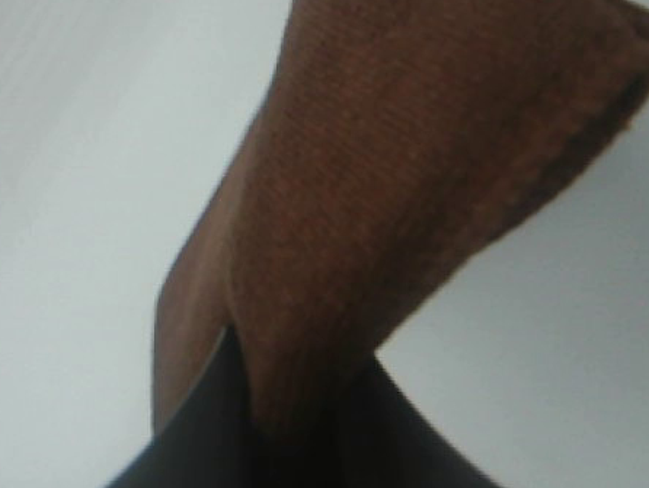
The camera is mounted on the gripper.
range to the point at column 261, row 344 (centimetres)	10.4
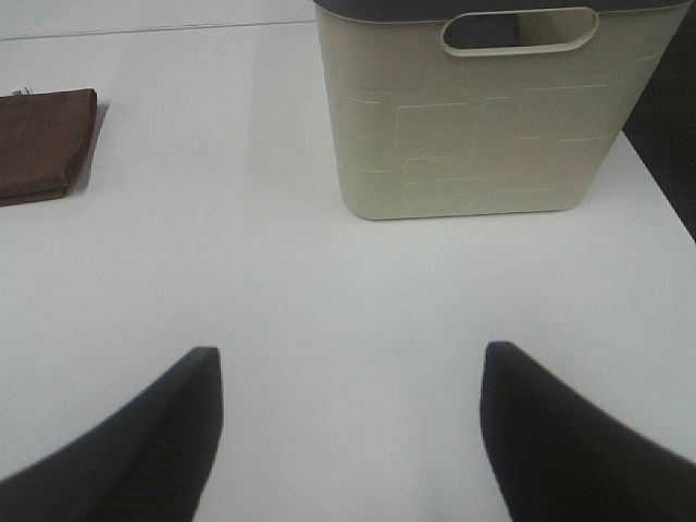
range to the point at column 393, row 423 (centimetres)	35.6
